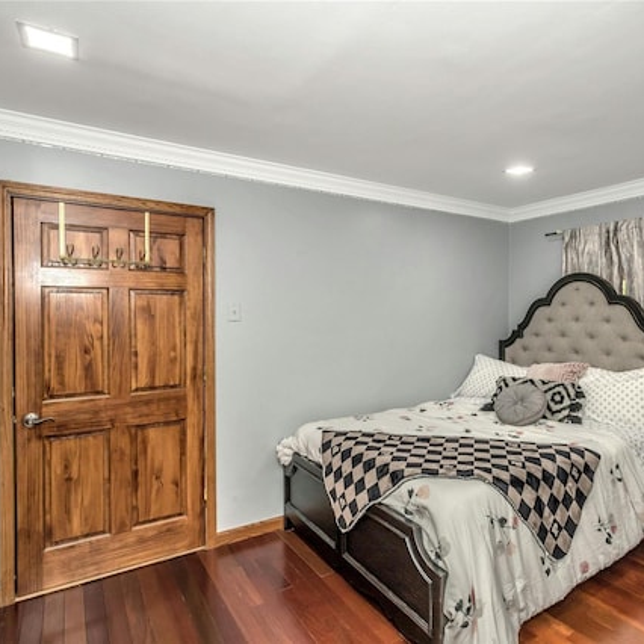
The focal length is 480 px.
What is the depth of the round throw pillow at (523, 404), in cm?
324.0
